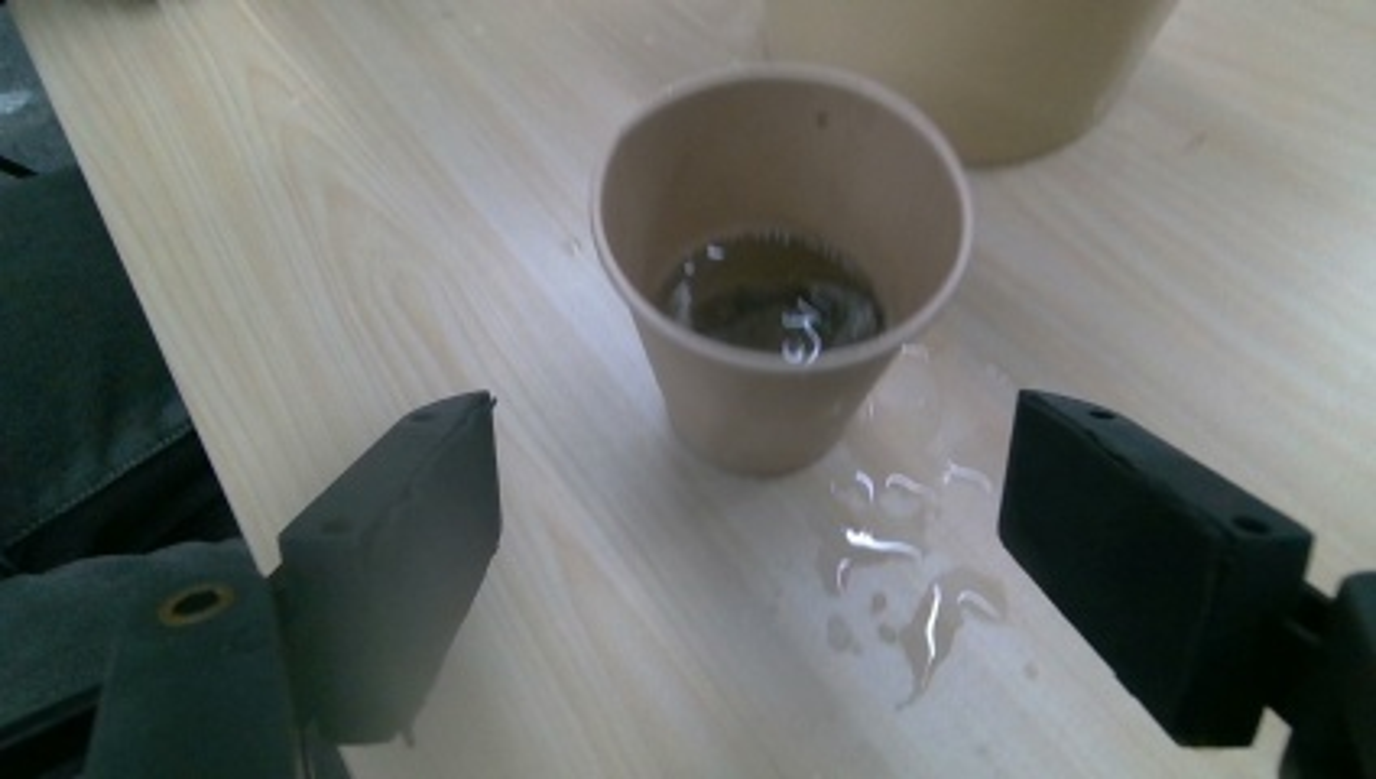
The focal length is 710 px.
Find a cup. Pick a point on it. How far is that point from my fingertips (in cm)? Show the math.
Where the fingertips would meet: at (742, 442), depth ≈ 11.2 cm
Cup: at (790, 150), depth ≈ 16.6 cm
Forward = object depth - fingertip depth = 16.6 - 11.2 = 5.4 cm
Right of the fingertips ≈ 1.6 cm
Down from the fingertips ≈ -6.5 cm
Distance = sqrt(forward^2 + right^2 + down^2) = sqrt(5.4^2 + 1.6^2 + (-6.5)^2) = 8.6 cm
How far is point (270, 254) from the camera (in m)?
0.240
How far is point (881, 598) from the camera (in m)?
0.179
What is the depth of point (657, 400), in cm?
20.7
